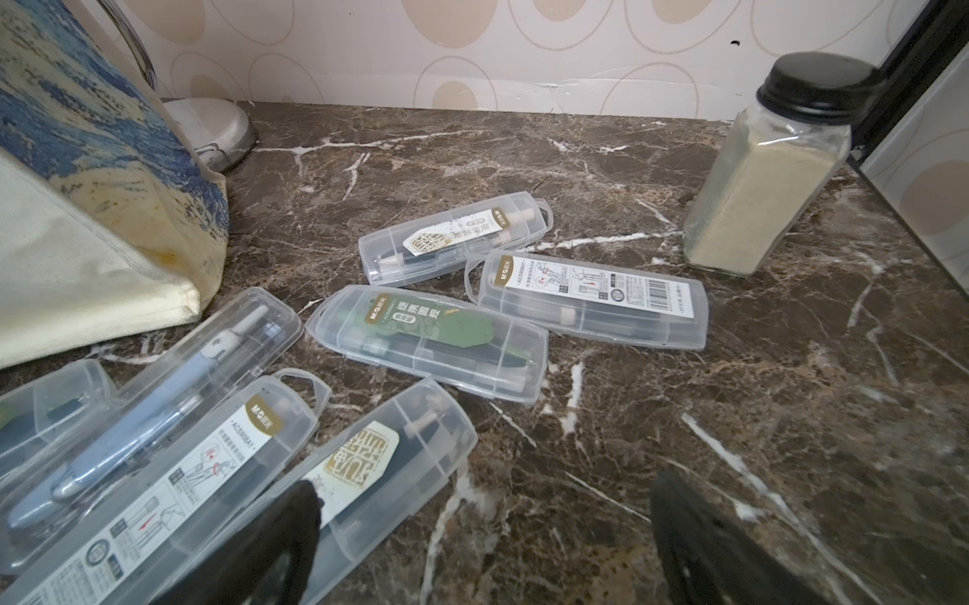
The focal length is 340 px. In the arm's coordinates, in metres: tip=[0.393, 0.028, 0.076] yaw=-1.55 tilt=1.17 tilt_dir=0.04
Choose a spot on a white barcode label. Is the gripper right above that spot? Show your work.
White barcode label: at (543, 276)
Spot straight below the gripper: (488, 533)
Gap right in the image ≈ 0.032 m
Gap up in the image ≈ 0.118 m
Image right, in the arm's axes = (cos(yaw), sin(yaw)) = (cos(-1.55), sin(-1.55)) = (0.021, -1.000)
Image up, in the arm's axes = (-sin(yaw), cos(yaw)) = (1.000, 0.021)
Move = gap right × image right + gap up × image up = 0.032 × (0.021, -1.000) + 0.118 × (1.000, 0.021) = (0.119, -0.030) m
Target = tip + move = (0.393, 0.028) + (0.119, -0.030) = (0.512, -0.002) m
Distance to move = √(0.119² + (-0.030)²) = 0.123 m
Lined up (within 0.02 m)? 0.123 ≥ 0.02, so no
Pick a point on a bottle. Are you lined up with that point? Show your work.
Bottle: at (785, 147)
Spot straight below the gripper: (488, 533)
Gap right in the image ≈ 0.142 m
Gap up in the image ≈ 0.134 m
Image right, in the arm's axes = (cos(yaw), sin(yaw)) = (cos(-1.55), sin(-1.55)) = (0.021, -1.000)
Image up, in the arm's axes = (-sin(yaw), cos(yaw)) = (1.000, 0.021)
Move = gap right × image right + gap up × image up = 0.142 × (0.021, -1.000) + 0.134 × (1.000, 0.021) = (0.137, -0.139) m
Target = tip + move = (0.393, 0.028) + (0.137, -0.139) = (0.530, -0.111) m
Distance to move = √(0.137² + (-0.139)²) = 0.195 m
Lined up (within 0.02 m)? 0.195 ≥ 0.02, so no
